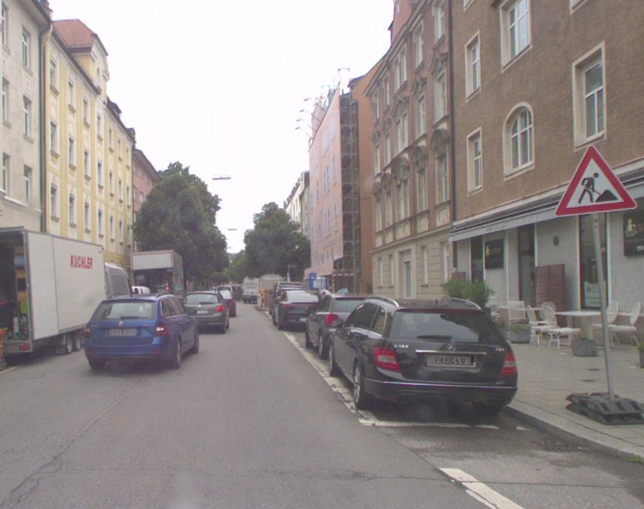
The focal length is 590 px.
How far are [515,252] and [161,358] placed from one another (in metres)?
13.7

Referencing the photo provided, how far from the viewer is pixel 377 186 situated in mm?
38201

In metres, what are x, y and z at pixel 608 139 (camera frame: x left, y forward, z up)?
(-6.17, 15.42, 2.52)

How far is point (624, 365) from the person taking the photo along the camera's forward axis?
37.2 ft

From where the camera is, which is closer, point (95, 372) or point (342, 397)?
point (342, 397)

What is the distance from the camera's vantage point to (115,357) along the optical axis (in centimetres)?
980

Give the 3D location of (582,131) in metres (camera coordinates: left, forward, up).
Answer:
(-6.09, 16.62, 2.92)

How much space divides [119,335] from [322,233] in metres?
43.6

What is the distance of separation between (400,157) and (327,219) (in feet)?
60.3

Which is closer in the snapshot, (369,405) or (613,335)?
(369,405)

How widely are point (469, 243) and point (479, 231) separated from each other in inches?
72.6

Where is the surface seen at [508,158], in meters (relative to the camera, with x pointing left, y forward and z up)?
(-5.52, 20.61, 2.92)

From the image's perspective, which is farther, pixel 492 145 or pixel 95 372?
pixel 492 145

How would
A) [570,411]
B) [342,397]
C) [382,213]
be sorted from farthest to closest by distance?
[382,213]
[342,397]
[570,411]

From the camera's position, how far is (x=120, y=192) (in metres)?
51.7

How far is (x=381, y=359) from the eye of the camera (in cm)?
718

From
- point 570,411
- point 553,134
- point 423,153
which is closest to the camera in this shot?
point 570,411

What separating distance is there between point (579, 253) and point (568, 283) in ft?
2.91

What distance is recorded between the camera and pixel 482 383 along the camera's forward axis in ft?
23.4

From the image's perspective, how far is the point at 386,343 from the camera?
24.0 feet

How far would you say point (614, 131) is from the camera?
15.2 m

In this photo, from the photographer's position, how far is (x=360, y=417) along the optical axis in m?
7.26

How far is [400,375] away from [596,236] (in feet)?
35.7
